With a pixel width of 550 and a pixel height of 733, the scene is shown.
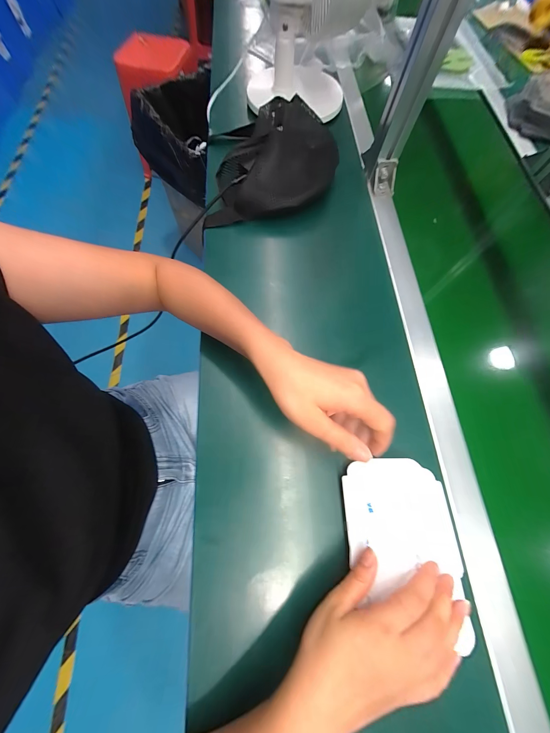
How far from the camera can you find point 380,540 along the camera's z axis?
25.9 cm

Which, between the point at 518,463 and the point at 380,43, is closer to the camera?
the point at 380,43

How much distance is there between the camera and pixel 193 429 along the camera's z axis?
0.480m

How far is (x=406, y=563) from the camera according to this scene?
0.836 feet

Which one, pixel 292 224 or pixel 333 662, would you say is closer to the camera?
pixel 333 662

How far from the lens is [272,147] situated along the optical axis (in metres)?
0.416

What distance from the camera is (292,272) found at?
0.545 metres

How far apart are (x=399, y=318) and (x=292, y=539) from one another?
51.3cm

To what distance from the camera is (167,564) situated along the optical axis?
0.394 metres

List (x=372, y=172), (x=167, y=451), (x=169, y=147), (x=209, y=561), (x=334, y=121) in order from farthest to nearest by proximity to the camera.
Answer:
(x=169, y=147), (x=334, y=121), (x=372, y=172), (x=167, y=451), (x=209, y=561)

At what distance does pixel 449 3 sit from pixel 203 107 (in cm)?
88.1

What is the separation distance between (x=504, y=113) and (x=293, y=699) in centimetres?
113.9

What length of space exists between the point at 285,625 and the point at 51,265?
0.397m

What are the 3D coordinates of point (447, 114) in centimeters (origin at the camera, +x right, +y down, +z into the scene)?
(36.7, -53.6, 53.3)

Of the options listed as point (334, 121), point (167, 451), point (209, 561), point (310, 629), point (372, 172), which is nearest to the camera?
point (310, 629)

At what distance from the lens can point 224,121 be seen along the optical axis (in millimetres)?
548

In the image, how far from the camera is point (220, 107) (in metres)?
0.523

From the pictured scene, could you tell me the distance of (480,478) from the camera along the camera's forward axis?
3.706ft

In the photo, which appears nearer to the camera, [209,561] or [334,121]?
[209,561]

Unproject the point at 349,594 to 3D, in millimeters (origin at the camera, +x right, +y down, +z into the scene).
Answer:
(66, 203, 223)

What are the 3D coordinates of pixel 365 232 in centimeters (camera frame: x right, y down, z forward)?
(17.0, -25.2, 47.1)

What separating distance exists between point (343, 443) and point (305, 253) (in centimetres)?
41.0

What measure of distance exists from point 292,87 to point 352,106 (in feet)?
0.755
